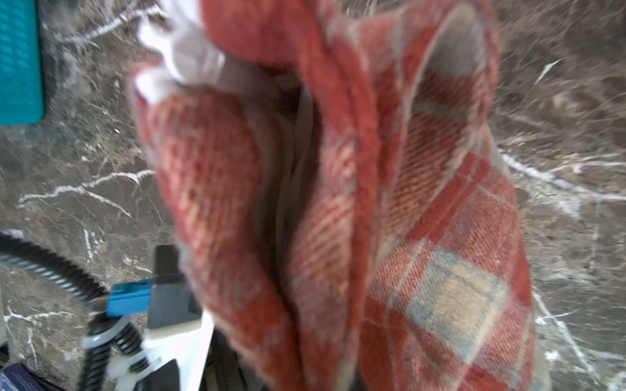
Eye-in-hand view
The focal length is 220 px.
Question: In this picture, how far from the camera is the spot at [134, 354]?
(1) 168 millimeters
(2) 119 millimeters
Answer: 2

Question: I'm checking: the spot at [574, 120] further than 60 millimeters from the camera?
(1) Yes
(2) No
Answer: 1

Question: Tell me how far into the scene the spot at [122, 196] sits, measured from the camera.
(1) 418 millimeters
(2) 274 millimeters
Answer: 2

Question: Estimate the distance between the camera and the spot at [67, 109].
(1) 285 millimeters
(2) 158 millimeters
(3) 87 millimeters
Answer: 1

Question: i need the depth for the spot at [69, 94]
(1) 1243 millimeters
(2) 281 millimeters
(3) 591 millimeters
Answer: 2

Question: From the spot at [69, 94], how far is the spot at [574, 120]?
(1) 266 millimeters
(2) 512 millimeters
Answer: 2

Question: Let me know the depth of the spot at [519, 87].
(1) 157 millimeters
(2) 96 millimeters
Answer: 1

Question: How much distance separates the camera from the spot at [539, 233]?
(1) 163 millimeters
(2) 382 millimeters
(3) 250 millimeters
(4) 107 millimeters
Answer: 1

